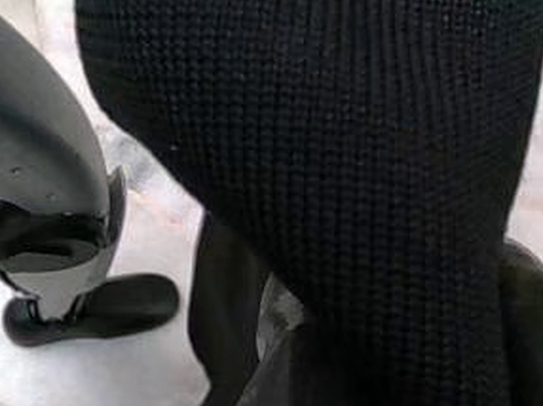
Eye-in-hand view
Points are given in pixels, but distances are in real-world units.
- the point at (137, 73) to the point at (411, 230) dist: 2.6 cm.
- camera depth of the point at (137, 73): 6.4 cm.
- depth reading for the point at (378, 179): 6.0 cm.
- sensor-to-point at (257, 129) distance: 6.1 cm.
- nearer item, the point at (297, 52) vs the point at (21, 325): The point at (297, 52).
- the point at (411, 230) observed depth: 6.0 cm.
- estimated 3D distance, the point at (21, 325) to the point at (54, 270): 32.4 cm.
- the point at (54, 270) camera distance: 54.6 cm.
